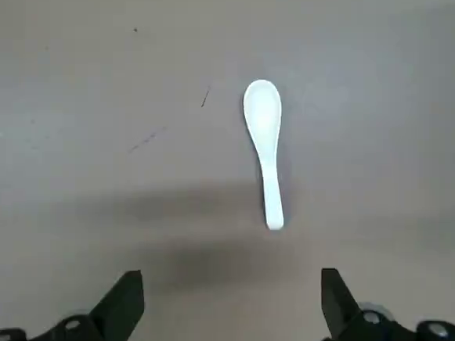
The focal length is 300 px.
How far is the white spoon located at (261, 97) from the fingertips, broken down into sideways, up-down and forward-back?
1.8 cm right, 10.4 cm up, 15.0 cm forward.
